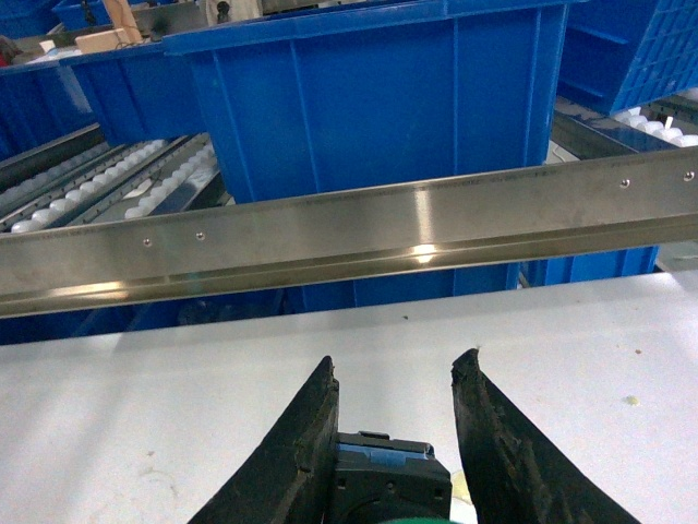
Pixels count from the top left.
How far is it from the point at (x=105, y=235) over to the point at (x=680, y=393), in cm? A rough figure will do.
57cm.
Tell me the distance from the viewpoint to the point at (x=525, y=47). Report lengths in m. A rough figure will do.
0.36m.
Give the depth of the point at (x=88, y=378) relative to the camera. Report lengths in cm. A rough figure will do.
52cm.
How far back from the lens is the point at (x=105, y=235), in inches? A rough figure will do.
17in.
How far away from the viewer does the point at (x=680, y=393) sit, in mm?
400mm.
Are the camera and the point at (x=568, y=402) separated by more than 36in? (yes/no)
No.
